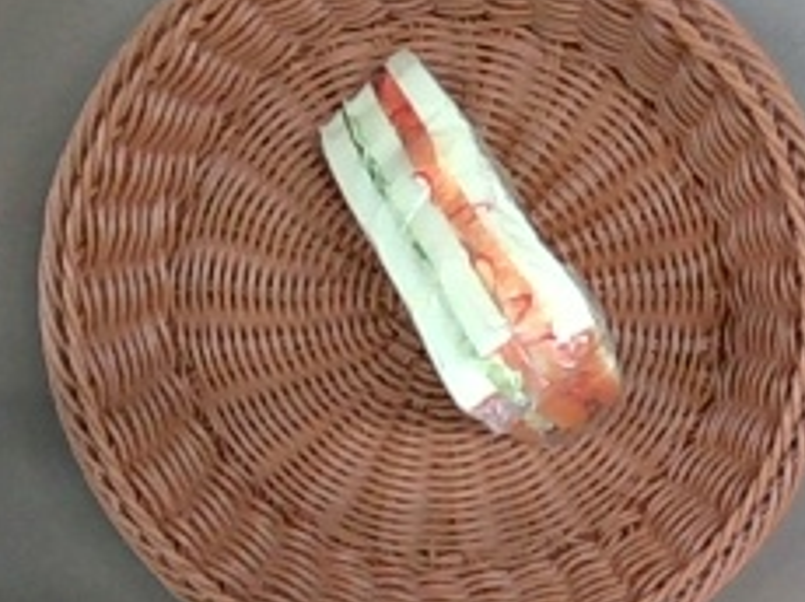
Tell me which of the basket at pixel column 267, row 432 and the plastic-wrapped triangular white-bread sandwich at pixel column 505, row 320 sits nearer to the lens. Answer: The plastic-wrapped triangular white-bread sandwich.
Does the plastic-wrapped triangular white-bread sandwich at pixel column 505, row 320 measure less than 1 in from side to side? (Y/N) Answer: N.
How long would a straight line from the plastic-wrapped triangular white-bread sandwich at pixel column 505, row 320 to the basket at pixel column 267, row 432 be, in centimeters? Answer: About 16.1 cm.
